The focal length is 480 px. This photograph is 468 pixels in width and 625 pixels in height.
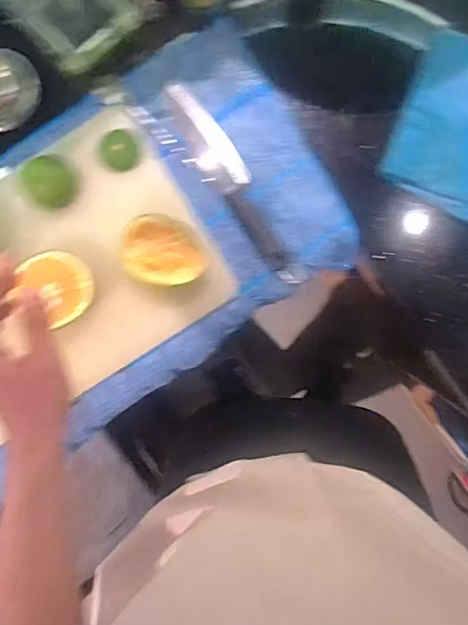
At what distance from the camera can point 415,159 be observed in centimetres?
51.5

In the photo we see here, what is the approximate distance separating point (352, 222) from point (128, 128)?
267mm

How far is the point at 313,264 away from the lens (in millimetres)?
534

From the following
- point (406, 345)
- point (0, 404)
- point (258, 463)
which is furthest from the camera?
point (406, 345)

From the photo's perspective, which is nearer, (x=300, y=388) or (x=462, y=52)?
(x=462, y=52)

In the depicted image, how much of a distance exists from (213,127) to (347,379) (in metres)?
0.962

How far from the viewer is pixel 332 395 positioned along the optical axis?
1348mm

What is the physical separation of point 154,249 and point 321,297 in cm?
90.6

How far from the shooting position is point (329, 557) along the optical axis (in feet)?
1.011

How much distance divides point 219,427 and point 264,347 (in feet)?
0.828

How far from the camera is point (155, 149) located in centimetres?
52.0

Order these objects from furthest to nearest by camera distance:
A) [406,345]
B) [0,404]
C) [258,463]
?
[406,345], [258,463], [0,404]

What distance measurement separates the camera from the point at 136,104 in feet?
1.687

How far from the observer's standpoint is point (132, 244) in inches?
19.62

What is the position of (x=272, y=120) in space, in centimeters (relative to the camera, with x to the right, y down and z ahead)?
(4.4, -21.4, 51.6)

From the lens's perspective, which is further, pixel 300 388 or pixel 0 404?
pixel 300 388

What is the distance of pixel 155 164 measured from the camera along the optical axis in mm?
524

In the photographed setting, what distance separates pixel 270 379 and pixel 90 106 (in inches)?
38.45

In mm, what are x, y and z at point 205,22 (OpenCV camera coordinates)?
(-31, -319, 507)

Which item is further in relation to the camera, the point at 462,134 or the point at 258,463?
the point at 462,134

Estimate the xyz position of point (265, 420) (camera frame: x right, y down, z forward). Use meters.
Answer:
(0.091, 0.302, 1.361)

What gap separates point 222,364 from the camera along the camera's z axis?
131.1 cm

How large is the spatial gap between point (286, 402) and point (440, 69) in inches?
39.90
